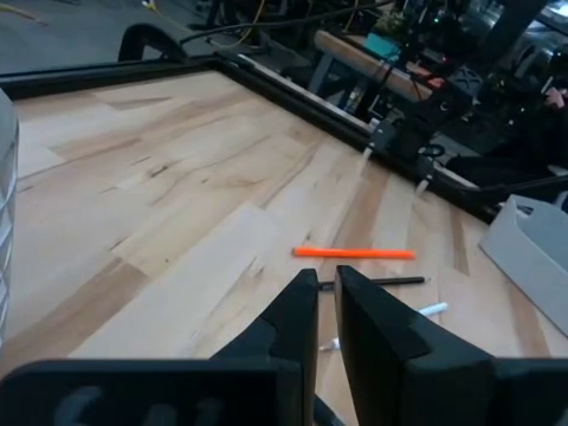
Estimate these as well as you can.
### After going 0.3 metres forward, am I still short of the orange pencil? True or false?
false

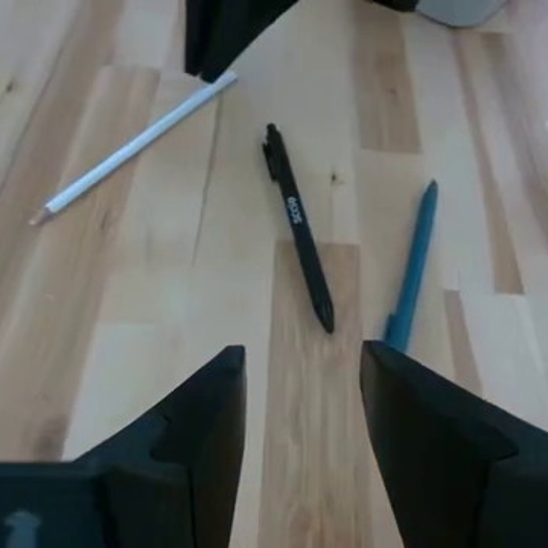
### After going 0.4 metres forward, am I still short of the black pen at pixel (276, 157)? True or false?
false

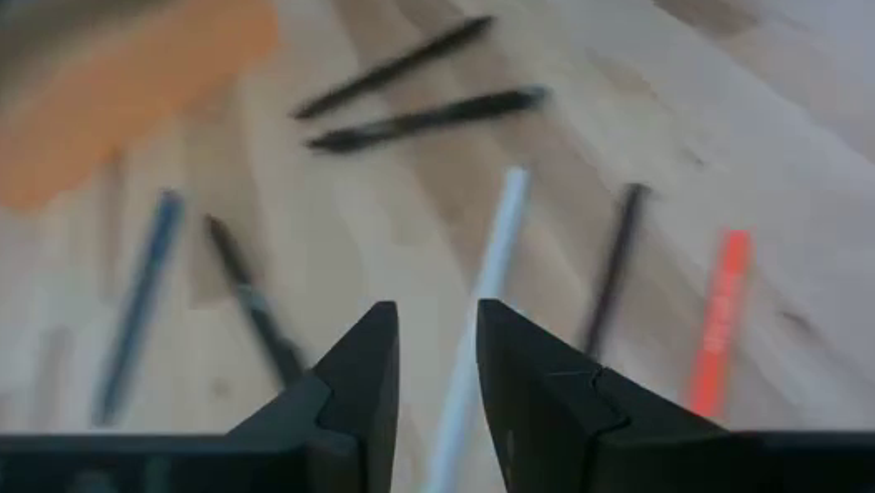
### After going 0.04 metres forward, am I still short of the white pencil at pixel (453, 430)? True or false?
true

